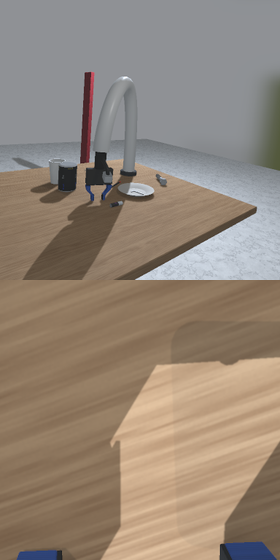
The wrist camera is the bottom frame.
| measured distance the point at column 175, row 534 to the point at column 263, row 449 (m) | 0.026 |
| measured distance the point at column 30, row 348 to the point at column 257, row 498 (m) | 0.057 |
| distance camera to the point at column 30, row 348 (m) | 0.098 |
| distance from camera to the point at column 114, row 525 (m) | 0.110 |
